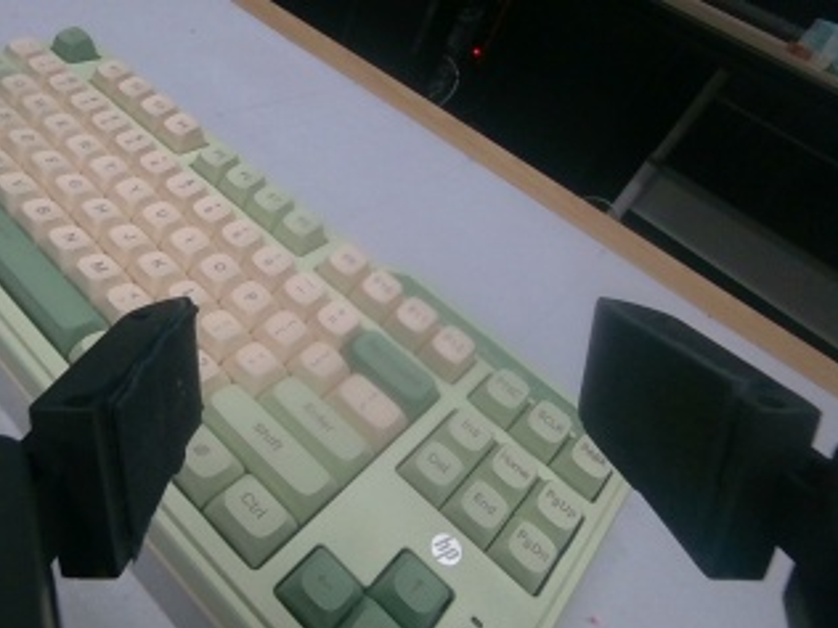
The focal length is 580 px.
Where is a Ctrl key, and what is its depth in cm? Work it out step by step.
Pixel: (247, 515)
Opposite edges: (224, 490), (275, 547)
Size in pixels = sqrt((275 - 224)**2 + (547 - 490)**2) = 76 px
Real size ~ 2.2 cm
Distance = focal length * real size / size in pixels = 580 * 2.2 / 76 = 16.8 cm
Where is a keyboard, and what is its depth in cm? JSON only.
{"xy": [396, 494], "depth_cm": 18.9}
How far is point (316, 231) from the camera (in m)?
0.254
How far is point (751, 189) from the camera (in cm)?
135.6
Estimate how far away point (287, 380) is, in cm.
20.0
